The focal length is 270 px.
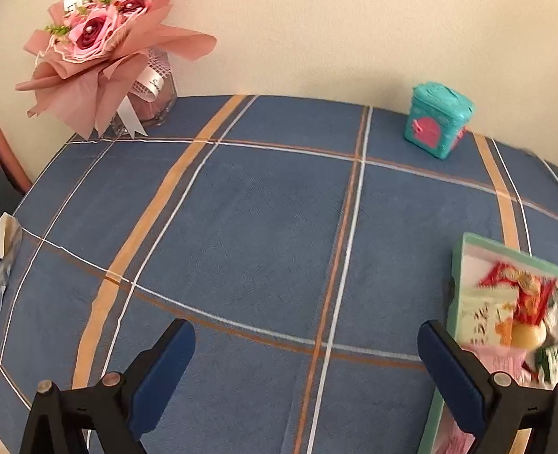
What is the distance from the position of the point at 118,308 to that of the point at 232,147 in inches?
9.83

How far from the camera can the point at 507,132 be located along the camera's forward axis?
339mm

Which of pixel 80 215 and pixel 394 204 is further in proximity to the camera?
pixel 80 215

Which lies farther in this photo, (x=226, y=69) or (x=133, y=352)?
(x=226, y=69)

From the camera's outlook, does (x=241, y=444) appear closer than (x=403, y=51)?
Yes

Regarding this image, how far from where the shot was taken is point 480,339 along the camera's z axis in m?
0.16

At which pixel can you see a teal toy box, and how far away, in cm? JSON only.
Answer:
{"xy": [436, 121], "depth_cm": 29.3}

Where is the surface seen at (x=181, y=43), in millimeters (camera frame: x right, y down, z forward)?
(-140, -255, 296)

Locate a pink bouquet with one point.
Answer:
(102, 39)

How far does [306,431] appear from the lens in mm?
164

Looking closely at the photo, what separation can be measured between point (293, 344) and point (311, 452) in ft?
0.31

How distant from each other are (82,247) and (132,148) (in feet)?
0.64

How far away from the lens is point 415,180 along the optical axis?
0.30 m

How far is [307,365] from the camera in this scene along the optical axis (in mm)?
197

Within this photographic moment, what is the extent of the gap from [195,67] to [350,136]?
1.078 feet

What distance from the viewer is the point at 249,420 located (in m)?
0.17

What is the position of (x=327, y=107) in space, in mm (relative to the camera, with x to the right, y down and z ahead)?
(76, -200, 415)

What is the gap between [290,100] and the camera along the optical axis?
0.44 m

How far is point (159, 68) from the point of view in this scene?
0.32 metres
